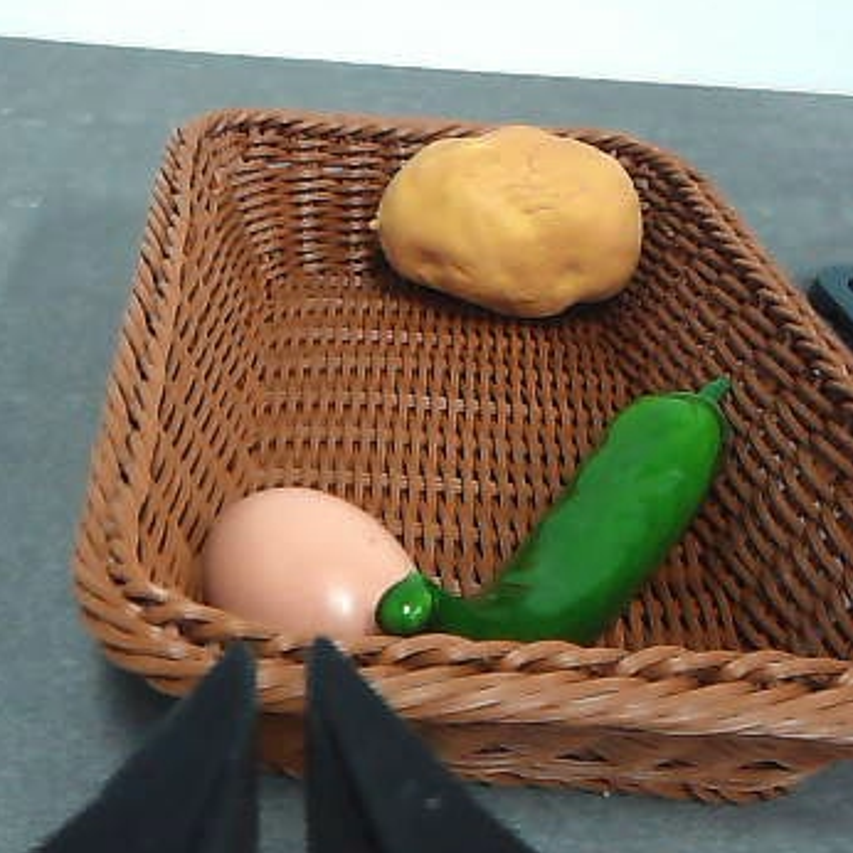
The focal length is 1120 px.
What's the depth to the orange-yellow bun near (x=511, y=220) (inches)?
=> Around 14.9 inches.
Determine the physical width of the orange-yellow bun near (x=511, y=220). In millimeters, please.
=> Around 65 millimeters.
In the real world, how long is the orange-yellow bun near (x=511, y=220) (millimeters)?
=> Around 92 millimeters.
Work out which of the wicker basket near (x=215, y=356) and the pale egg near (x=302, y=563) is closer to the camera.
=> The pale egg.
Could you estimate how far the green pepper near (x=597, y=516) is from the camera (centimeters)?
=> Around 28.1 centimeters.
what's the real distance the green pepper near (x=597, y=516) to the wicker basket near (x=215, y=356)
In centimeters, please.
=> Around 12.0 centimeters.
